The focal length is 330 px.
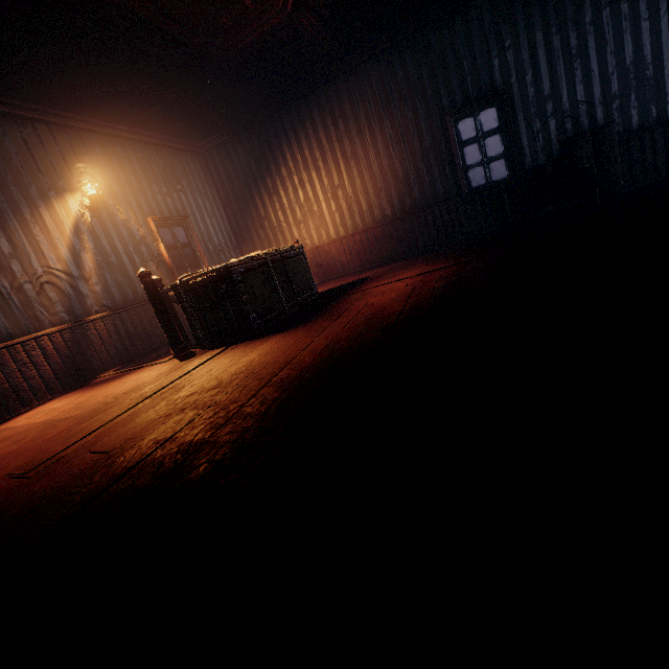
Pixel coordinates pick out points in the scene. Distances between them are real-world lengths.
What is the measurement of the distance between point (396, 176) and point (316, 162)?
180 cm

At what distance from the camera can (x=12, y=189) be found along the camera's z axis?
449 cm

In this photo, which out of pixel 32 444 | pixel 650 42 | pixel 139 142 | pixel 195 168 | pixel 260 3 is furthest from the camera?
pixel 195 168

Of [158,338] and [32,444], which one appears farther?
[158,338]

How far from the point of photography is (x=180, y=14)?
417cm

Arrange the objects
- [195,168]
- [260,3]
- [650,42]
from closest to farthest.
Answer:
[260,3] < [650,42] < [195,168]

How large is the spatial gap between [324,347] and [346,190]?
578 cm

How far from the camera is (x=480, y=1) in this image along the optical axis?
558 centimetres

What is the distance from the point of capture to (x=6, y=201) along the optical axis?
4.41m

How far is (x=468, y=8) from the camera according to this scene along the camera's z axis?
18.5 ft

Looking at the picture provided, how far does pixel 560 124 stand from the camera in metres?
5.77

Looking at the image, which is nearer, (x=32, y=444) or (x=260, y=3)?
(x=32, y=444)

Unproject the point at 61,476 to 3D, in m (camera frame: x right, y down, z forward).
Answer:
(-1.47, 0.76, 1.80)

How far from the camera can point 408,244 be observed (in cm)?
722

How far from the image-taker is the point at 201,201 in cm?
776

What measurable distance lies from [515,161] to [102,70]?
6693 millimetres

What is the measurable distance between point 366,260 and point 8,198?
5.98 m

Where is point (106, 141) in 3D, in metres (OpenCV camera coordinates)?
(-4.02, -3.39, 5.88)

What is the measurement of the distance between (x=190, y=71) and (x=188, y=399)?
5.60 metres

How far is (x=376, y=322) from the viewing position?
2.73 meters

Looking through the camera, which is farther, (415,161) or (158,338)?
(415,161)

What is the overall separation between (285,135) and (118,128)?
10.4 ft

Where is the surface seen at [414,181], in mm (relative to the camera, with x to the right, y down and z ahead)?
(1628, -3117, 6809)
